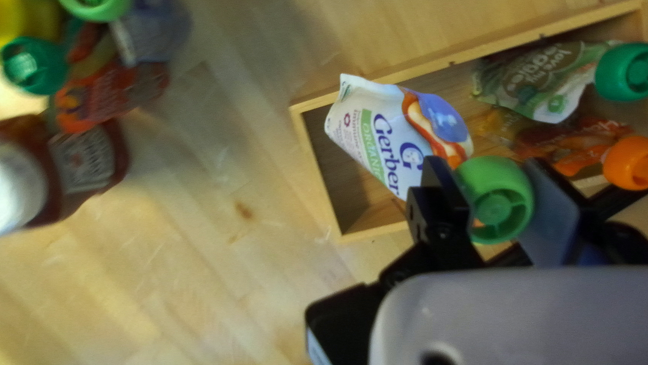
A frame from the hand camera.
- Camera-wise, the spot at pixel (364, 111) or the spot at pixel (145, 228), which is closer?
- The spot at pixel (364, 111).
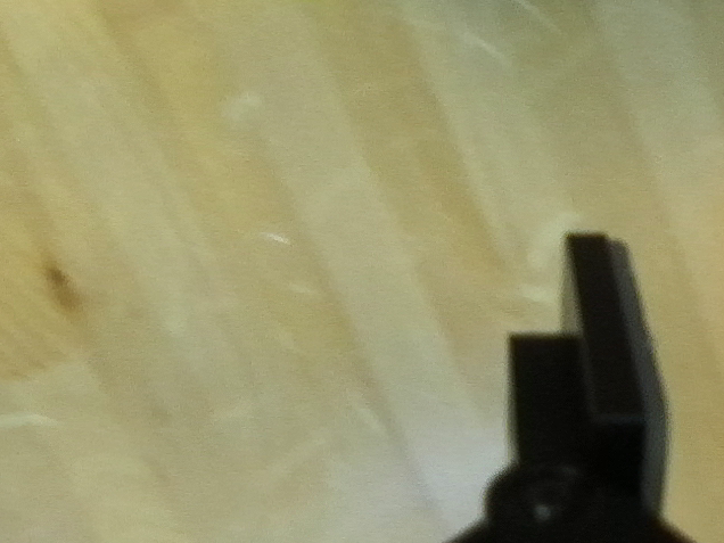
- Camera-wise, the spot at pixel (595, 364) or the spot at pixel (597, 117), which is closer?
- The spot at pixel (595, 364).
